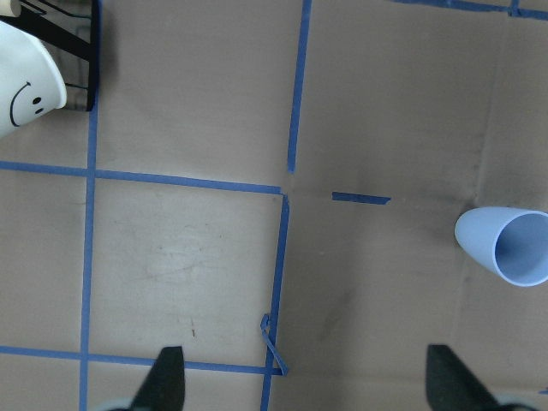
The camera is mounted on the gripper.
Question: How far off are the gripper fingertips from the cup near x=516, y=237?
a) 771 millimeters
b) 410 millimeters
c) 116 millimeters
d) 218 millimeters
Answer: b

